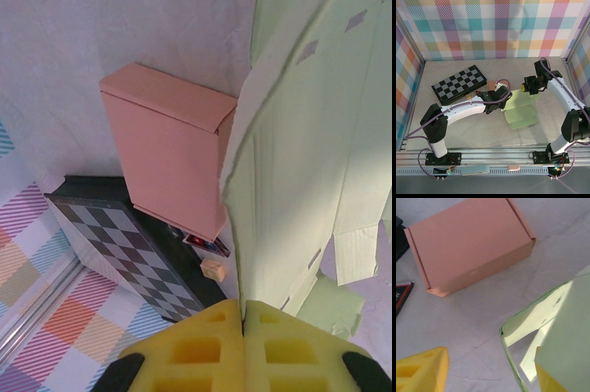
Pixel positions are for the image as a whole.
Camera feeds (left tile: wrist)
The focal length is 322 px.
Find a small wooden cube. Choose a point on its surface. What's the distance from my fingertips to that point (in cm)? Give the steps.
Where the fingertips would meet: at (242, 318), depth ≈ 9.3 cm
Small wooden cube: at (214, 268), depth ≈ 45.3 cm
Forward = object depth - fingertip depth = 45.3 - 9.3 = 36.0 cm
Right of the fingertips ≈ -3.4 cm
Down from the fingertips ≈ 6.5 cm
Total distance = √(forward² + right² + down²) = √(36.0² + (-3.4)² + 6.5²) = 36.7 cm
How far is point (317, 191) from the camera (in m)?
0.167
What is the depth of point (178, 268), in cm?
44.3
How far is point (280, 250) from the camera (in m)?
0.149
